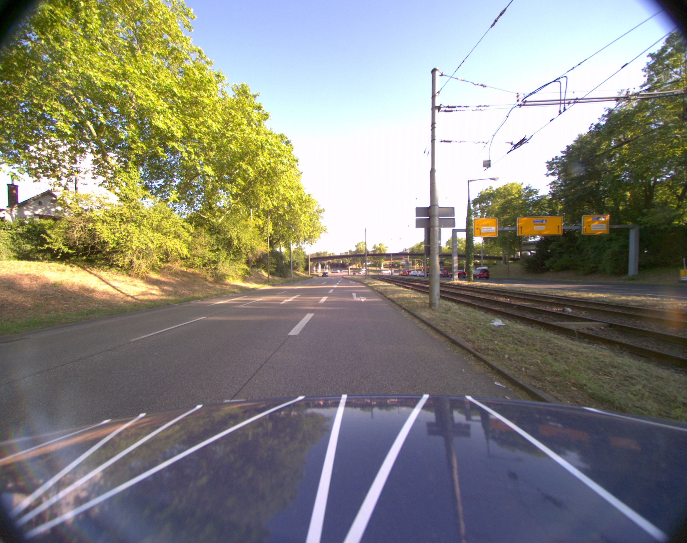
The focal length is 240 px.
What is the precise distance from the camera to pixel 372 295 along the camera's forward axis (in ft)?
51.1

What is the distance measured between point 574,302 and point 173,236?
23.3m

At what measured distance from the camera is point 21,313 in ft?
28.5

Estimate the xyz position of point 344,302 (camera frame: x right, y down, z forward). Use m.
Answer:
(-0.02, 1.48, 12.63)

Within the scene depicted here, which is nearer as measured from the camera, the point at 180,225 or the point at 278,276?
the point at 180,225

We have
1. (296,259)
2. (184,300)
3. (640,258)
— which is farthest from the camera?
(296,259)

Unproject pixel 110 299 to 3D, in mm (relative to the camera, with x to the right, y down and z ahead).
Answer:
(-11881, 1279, 12235)

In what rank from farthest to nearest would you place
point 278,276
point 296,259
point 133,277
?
point 296,259 → point 278,276 → point 133,277

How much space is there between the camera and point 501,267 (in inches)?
2108

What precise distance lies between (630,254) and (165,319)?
40.7 metres

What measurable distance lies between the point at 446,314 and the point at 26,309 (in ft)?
50.0

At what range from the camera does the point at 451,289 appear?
1943 centimetres

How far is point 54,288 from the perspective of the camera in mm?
11236

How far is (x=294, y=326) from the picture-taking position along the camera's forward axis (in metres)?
7.45

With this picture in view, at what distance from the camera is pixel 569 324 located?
7.00 metres

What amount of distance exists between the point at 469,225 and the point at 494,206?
41.4m

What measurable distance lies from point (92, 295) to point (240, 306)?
23.7 feet

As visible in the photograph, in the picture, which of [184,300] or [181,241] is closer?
[184,300]

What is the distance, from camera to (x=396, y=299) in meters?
12.0

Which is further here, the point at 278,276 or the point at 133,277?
the point at 278,276

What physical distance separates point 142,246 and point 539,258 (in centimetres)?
5048

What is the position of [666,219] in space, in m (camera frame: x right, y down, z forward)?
(30.20, -5.13, 22.68)

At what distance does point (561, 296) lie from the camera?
1243 centimetres
